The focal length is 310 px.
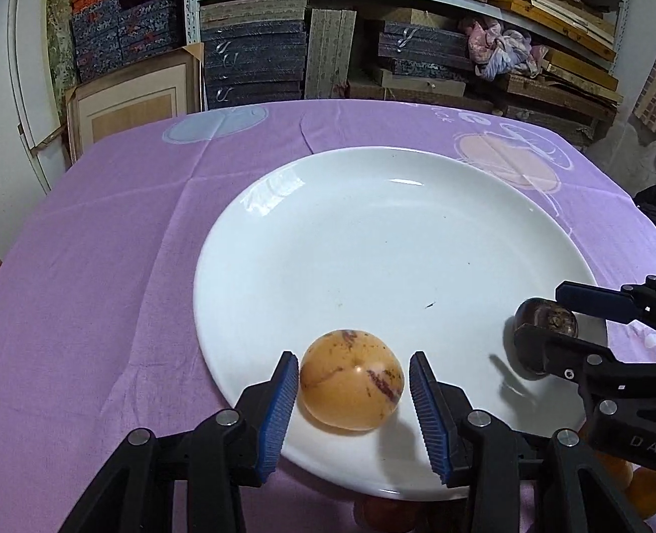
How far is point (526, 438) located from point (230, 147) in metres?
0.382

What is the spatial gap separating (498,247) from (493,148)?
0.798ft

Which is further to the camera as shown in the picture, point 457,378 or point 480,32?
point 480,32

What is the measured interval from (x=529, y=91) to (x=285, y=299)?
4.271ft

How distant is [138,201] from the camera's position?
0.898ft

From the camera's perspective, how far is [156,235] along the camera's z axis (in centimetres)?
23.5

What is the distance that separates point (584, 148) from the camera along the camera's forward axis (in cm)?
107.0

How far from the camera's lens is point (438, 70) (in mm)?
978

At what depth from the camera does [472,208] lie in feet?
0.779

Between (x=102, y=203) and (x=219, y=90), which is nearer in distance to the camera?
(x=102, y=203)

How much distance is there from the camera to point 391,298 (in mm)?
184

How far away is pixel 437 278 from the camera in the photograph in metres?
0.194

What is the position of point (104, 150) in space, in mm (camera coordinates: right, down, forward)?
(-375, -195, 387)

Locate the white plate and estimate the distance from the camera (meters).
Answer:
[383, 251], 0.211 meters

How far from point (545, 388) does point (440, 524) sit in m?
0.097

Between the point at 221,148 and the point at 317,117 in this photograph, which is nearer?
the point at 221,148

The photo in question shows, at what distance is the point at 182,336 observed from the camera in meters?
0.172

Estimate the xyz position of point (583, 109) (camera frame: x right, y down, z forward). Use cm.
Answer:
(113.8, -74.7, 90.5)
